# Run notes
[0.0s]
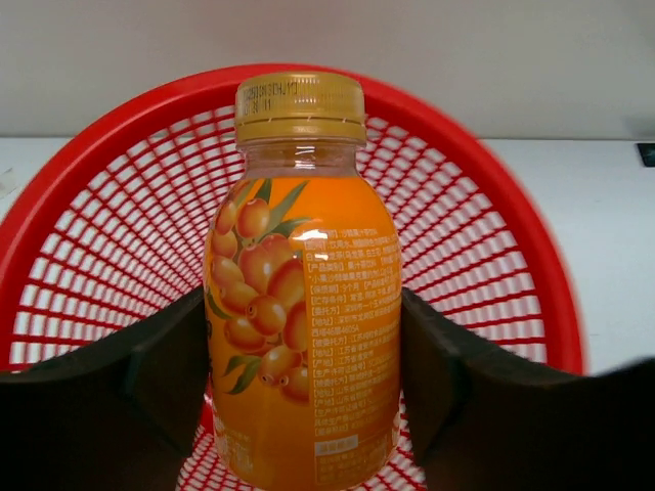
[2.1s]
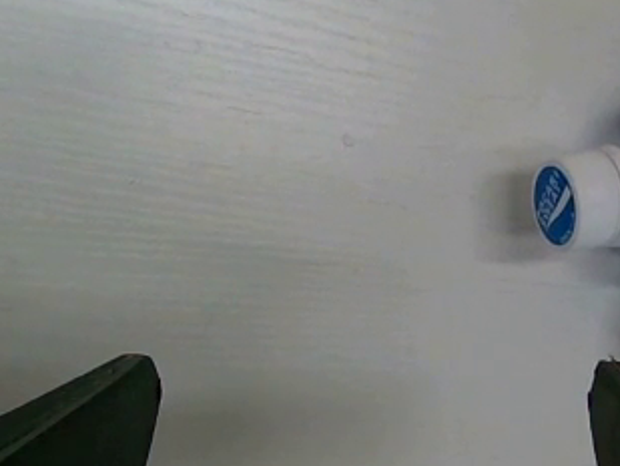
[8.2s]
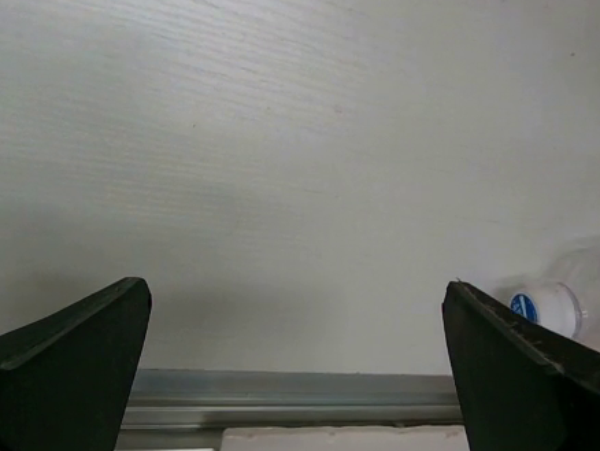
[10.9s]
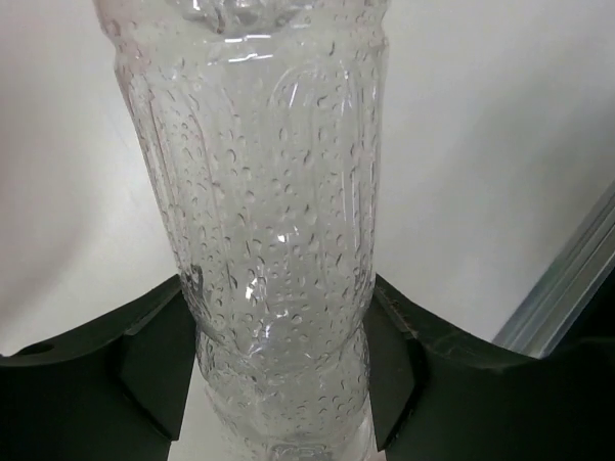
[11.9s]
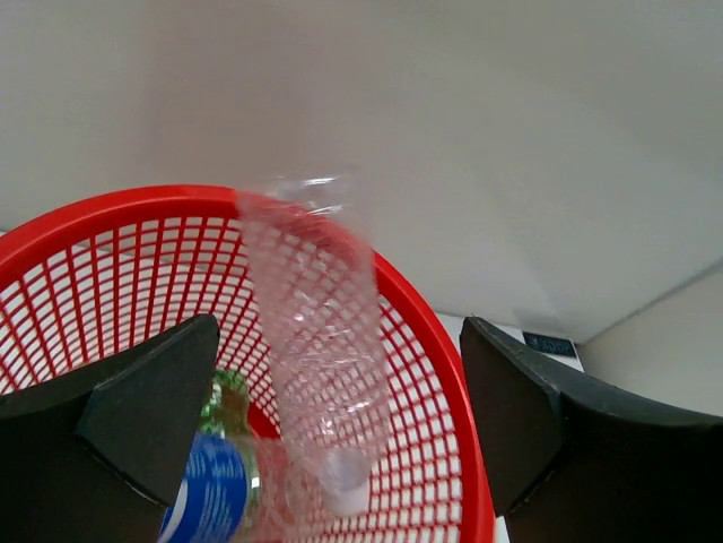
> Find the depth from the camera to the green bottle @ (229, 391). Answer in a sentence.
The distance between the lens and the green bottle @ (229, 391) is 34.0 cm.
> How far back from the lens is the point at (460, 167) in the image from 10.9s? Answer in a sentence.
The point at (460, 167) in the image from 10.9s is at a depth of 34.2 cm.
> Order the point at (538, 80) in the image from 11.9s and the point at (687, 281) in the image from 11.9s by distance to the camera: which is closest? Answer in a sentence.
Comparing how far the point at (538, 80) in the image from 11.9s and the point at (687, 281) in the image from 11.9s are from the camera, the nearer is the point at (538, 80) in the image from 11.9s.
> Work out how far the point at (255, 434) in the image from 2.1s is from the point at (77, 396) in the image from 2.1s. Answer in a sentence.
The direct distance between the point at (255, 434) in the image from 2.1s and the point at (77, 396) in the image from 2.1s works out to 13.6 cm.
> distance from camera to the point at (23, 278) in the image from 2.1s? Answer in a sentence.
The depth at the point at (23, 278) in the image from 2.1s is 22.6 cm.
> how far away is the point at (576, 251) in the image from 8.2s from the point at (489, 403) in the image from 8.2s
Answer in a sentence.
Between the point at (489, 403) in the image from 8.2s and the point at (576, 251) in the image from 8.2s, the distance is 23.5 cm.
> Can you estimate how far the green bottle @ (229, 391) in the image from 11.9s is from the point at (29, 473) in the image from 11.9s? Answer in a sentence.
The point at (29, 473) in the image from 11.9s and the green bottle @ (229, 391) in the image from 11.9s are 28.3 cm apart.
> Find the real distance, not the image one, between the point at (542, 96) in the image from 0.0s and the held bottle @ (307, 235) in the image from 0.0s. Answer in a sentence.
Taking depth into account, the point at (542, 96) in the image from 0.0s and the held bottle @ (307, 235) in the image from 0.0s are 42.1 cm apart.
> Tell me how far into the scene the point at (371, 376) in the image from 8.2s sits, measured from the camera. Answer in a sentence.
The z-distance from the camera to the point at (371, 376) in the image from 8.2s is 29.1 cm.
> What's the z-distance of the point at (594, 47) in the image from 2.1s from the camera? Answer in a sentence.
In camera coordinates, the point at (594, 47) in the image from 2.1s has a depth of 25.8 cm.
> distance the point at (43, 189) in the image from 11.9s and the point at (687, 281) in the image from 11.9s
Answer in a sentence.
distance from the point at (43, 189) in the image from 11.9s to the point at (687, 281) in the image from 11.9s is roughly 74.8 cm
